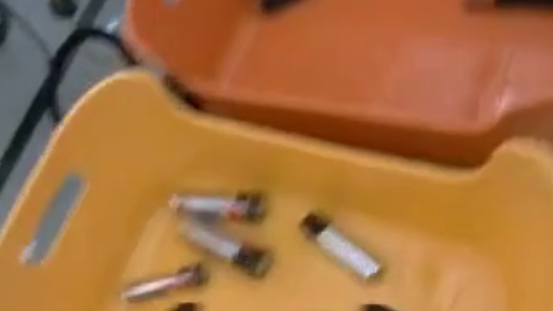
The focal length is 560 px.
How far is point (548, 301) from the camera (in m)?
0.17
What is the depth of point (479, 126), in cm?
19.8
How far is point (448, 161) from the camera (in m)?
0.23
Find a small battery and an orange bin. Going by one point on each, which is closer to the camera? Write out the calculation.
Small battery: pixel (349, 256), depth: about 24.8 cm
Orange bin: pixel (384, 69), depth: about 28.7 cm
Compare the depths: 24.8 < 28.7
Answer: small battery
